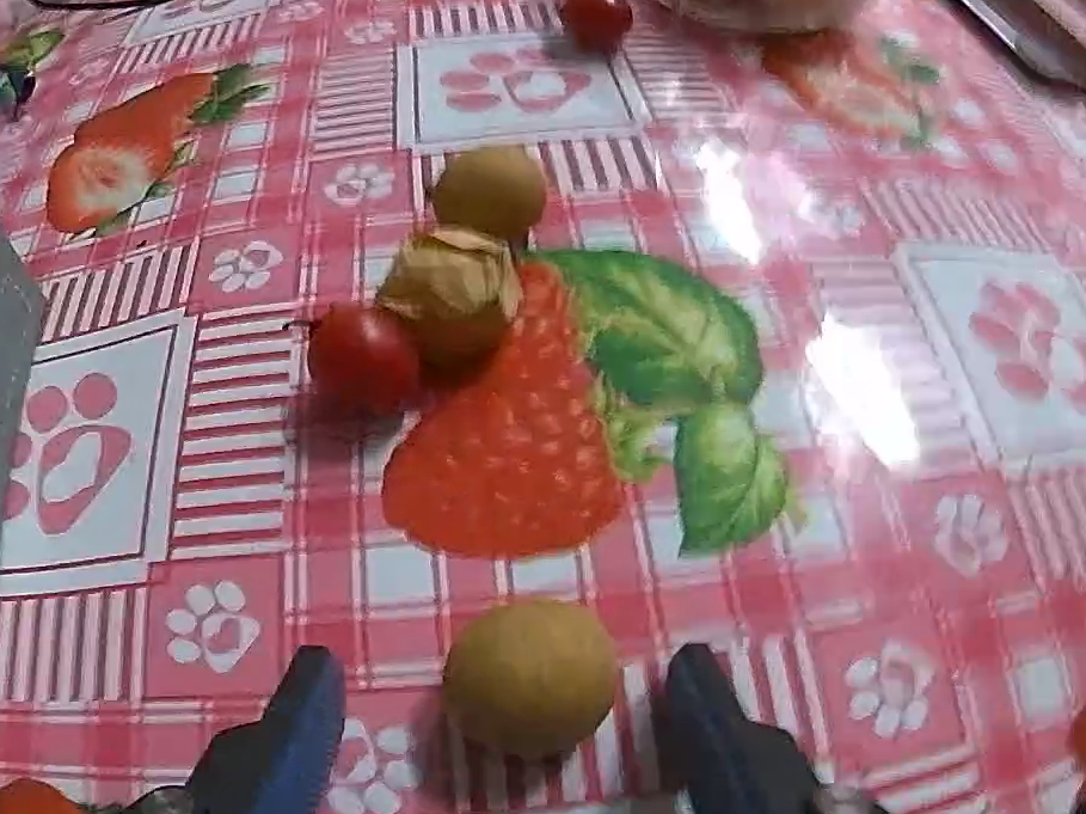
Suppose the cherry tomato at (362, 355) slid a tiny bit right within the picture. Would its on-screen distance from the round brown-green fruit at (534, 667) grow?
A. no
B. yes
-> A.
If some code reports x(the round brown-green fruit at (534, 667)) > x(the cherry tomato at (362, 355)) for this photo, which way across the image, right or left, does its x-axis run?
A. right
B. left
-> A.
